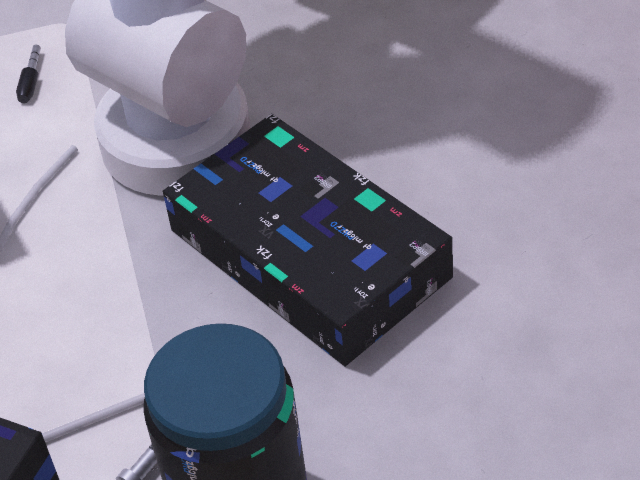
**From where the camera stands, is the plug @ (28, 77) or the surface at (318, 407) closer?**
surface at (318, 407)

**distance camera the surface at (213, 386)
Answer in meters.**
0.746

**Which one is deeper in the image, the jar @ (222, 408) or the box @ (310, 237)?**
box

